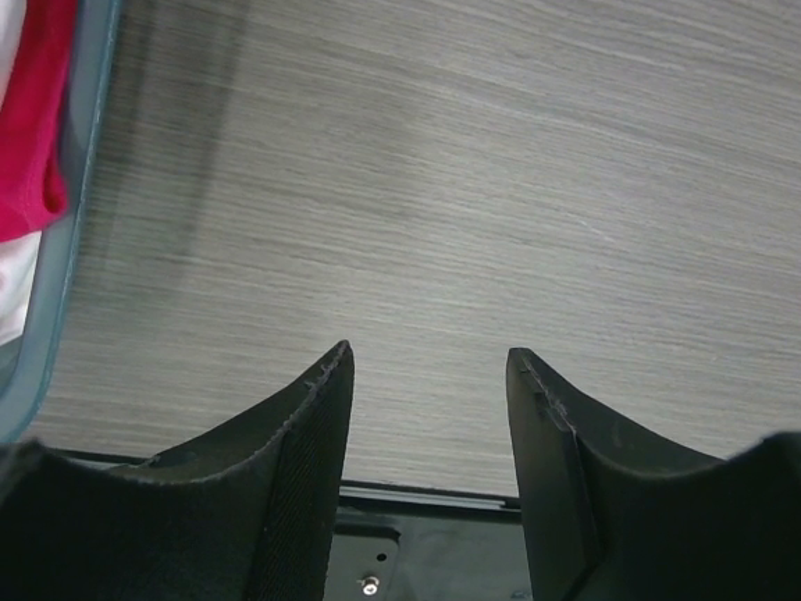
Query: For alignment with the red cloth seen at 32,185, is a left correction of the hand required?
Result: yes
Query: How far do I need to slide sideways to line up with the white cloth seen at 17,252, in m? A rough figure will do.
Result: 0.17 to the left
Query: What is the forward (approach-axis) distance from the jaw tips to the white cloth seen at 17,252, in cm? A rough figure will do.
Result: 7
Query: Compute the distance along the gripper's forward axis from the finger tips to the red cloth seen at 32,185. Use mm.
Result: 49
